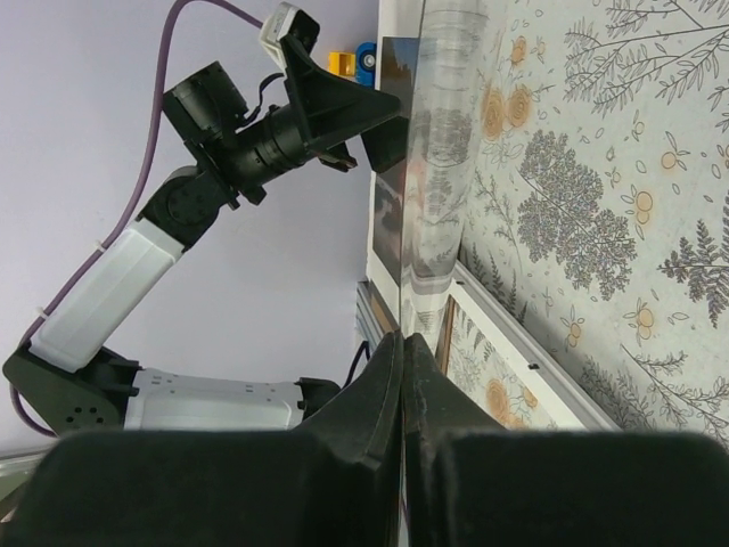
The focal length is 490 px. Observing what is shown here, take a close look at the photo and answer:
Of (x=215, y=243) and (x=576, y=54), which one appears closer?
(x=576, y=54)

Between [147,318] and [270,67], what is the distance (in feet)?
1.518

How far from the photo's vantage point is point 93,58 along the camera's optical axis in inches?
27.09

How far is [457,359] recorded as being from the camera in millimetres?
493

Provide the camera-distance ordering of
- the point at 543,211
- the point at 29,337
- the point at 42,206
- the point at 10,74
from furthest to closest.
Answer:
the point at 42,206 → the point at 10,74 → the point at 29,337 → the point at 543,211

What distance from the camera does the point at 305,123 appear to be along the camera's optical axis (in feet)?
1.357

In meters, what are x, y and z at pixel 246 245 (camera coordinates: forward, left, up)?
(0.848, 0.195, 0.047)

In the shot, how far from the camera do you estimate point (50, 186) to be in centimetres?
75.2

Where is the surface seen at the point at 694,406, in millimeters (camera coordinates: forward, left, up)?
(217, -155, -63)

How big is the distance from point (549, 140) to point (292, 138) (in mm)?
247

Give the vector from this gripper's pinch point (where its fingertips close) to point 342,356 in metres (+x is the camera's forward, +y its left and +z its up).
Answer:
(0.854, 0.055, -0.147)

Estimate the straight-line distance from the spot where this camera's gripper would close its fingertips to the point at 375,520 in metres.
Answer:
0.094

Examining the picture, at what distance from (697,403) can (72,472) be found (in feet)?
0.843

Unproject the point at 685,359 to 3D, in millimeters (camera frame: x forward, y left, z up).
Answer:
(221, -153, -41)

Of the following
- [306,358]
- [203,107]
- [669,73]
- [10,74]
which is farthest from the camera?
[306,358]

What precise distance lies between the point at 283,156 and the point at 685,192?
0.357 m

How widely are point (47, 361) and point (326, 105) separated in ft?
1.224

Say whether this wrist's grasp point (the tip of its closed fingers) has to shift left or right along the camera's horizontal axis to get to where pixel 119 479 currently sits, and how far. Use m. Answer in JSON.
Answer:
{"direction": "left", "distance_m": 0.028}

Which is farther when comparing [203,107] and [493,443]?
[203,107]

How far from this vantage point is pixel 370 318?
0.838 m

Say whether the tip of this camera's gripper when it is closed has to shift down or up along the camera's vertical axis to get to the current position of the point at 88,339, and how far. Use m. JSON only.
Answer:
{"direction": "down", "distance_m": 0.046}

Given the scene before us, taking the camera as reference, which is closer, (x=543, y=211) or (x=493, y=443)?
(x=493, y=443)

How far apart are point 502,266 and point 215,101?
0.986 feet

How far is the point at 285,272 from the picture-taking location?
888mm

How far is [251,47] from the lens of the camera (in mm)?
716

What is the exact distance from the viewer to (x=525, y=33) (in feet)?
1.095

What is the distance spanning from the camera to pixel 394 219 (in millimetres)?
658
